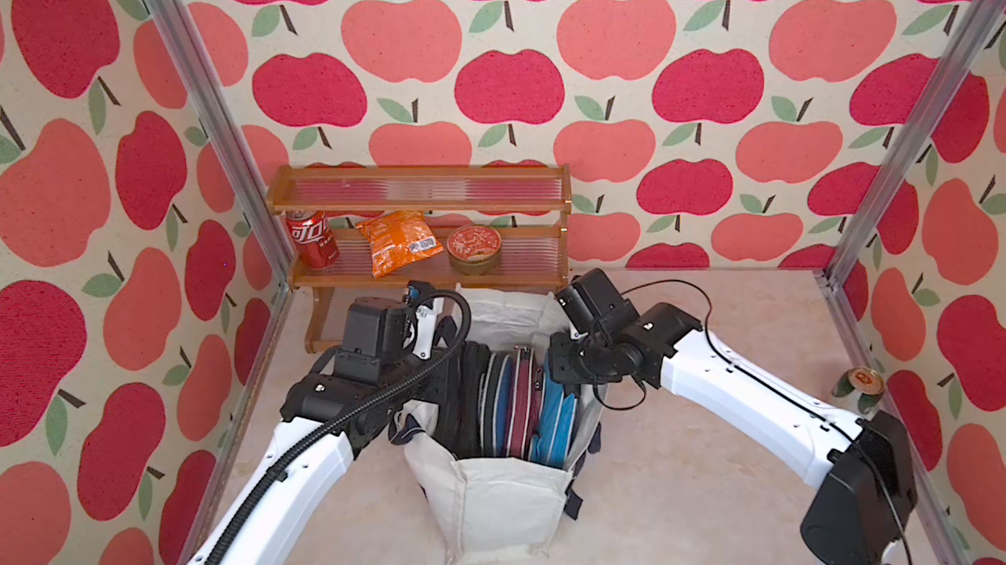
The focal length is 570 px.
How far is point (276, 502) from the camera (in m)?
0.46
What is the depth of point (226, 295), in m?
1.04
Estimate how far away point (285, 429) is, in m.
0.52
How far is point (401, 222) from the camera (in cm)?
102.6
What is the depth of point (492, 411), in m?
0.81
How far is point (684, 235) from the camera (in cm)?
121.0
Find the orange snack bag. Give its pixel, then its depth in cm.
(398, 239), 100.6 cm
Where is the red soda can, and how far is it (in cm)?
(312, 237), 96.1 cm
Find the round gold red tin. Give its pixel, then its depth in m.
(471, 249), 1.006 m
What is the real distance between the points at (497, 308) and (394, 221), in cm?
30.6
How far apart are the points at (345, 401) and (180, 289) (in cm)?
54.2
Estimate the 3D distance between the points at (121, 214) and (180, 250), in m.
0.13
